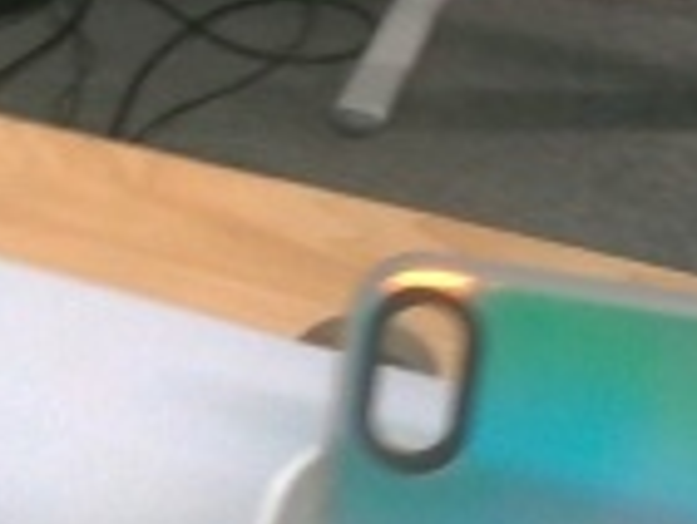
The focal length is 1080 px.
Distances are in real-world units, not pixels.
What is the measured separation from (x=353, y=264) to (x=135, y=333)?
3.78 inches

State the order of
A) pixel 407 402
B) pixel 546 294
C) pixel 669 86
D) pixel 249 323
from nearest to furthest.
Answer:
pixel 546 294 → pixel 407 402 → pixel 249 323 → pixel 669 86

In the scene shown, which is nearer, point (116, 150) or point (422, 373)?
point (422, 373)

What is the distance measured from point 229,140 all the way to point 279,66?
0.189 meters

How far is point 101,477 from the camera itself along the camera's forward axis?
29.8 centimetres

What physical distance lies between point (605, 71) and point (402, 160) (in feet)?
1.263

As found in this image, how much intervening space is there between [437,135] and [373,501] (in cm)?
135.6

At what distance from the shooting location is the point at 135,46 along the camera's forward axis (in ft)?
5.300

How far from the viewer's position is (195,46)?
1.627 m

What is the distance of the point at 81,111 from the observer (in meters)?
1.498

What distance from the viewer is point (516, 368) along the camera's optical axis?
18.0 centimetres

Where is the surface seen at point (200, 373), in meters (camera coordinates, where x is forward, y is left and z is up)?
(0.328, 0.046, -0.034)

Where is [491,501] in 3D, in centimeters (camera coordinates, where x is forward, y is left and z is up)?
(18.6, -2.4, -4.1)

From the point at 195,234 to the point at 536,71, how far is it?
1319 mm

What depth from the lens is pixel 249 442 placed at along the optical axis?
12.28 inches

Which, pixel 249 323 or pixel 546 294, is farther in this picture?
pixel 249 323

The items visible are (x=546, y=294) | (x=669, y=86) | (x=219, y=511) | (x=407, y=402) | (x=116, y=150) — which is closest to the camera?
(x=546, y=294)

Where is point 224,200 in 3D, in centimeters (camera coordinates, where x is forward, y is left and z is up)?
(42.0, 4.9, 2.4)

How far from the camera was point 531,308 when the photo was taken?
0.178 metres

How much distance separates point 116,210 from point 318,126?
112.0 centimetres

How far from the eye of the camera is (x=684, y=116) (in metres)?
1.600

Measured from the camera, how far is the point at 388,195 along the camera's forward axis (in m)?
1.431

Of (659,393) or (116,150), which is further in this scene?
(116,150)
